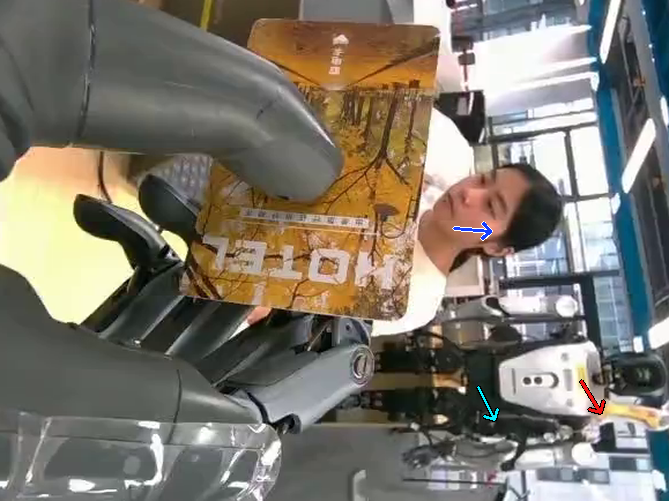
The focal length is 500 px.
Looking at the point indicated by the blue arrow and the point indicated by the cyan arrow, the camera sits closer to the point indicated by the blue arrow.
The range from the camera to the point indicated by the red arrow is 1.71 metres.
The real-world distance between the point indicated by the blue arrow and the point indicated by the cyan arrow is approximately 1.15 metres.
